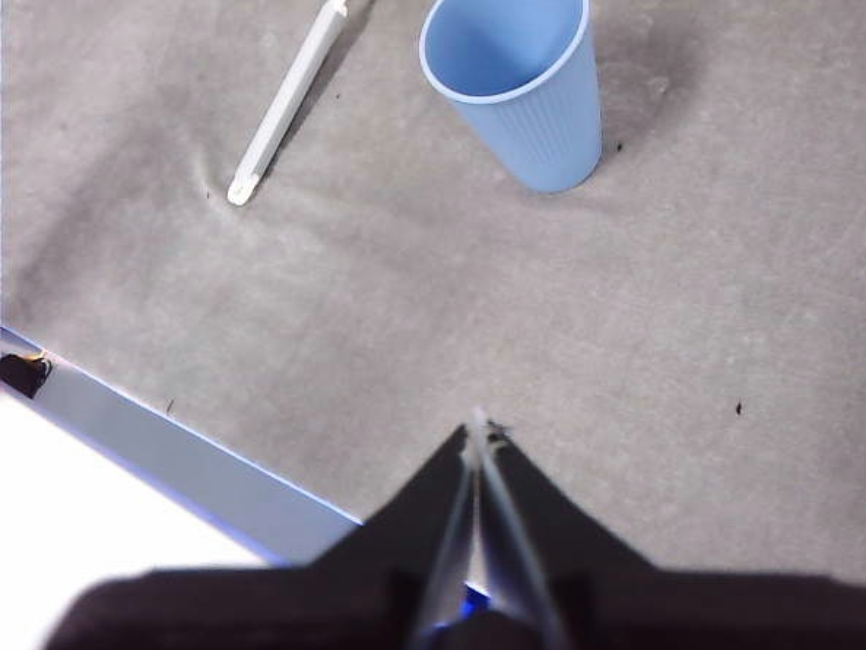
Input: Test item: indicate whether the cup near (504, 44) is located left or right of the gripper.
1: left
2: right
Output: 2
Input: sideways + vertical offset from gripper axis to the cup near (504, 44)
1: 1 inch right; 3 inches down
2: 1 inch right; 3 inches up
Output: 2
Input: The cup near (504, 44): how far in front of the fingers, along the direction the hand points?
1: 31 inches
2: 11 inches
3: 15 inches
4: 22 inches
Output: 2
